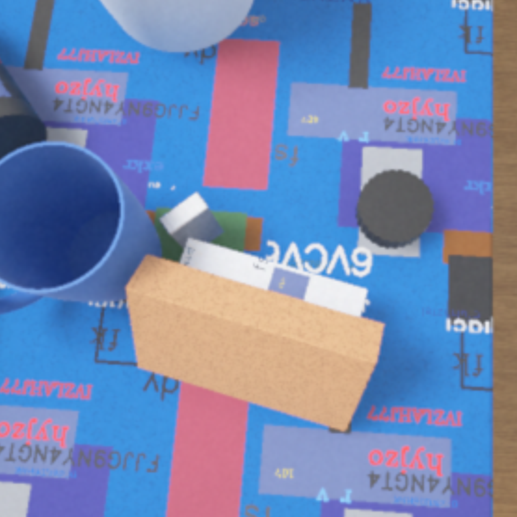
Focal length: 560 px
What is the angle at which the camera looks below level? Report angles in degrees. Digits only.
78
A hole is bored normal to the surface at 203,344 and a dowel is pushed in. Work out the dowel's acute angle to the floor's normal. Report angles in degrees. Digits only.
58
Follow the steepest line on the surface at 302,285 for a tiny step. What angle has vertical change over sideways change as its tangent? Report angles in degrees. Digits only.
0
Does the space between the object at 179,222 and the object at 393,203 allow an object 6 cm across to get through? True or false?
True
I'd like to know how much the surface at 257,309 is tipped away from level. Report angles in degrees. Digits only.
32
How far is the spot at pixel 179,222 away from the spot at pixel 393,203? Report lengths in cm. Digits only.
13
